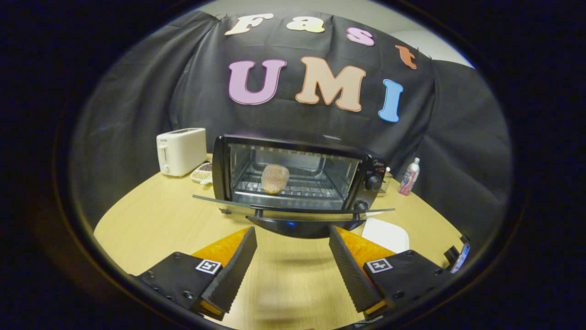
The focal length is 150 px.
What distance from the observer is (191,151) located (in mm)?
444

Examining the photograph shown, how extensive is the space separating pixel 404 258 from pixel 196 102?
0.97 metres

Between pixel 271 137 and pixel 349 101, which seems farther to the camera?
pixel 349 101

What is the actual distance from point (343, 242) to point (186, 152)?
1.773 feet

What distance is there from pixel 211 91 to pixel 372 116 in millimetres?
892

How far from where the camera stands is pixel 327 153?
0.25 metres

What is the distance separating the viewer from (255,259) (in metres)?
0.22

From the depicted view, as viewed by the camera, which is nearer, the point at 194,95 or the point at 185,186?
the point at 185,186

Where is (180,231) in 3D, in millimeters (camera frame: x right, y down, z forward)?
(-252, 150, 227)

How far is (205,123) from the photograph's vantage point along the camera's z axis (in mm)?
670

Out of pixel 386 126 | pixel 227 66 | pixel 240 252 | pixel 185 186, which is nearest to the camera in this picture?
pixel 240 252

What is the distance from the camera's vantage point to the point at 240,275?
0.08m

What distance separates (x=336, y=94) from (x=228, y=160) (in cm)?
67.6

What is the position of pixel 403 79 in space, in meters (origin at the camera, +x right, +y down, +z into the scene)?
(0.684, -0.666, 0.584)

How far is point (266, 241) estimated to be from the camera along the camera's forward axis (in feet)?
0.87

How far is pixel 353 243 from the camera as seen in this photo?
105mm

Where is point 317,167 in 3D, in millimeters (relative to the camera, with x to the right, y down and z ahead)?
(78, -17, 551)

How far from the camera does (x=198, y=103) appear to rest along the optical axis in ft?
2.01

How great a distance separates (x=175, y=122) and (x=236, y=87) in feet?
1.49

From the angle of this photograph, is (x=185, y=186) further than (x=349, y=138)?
No

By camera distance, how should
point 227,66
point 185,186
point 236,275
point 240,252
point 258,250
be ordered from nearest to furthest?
point 236,275, point 240,252, point 258,250, point 185,186, point 227,66

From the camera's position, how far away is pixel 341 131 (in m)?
0.74

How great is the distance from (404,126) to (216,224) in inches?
42.19
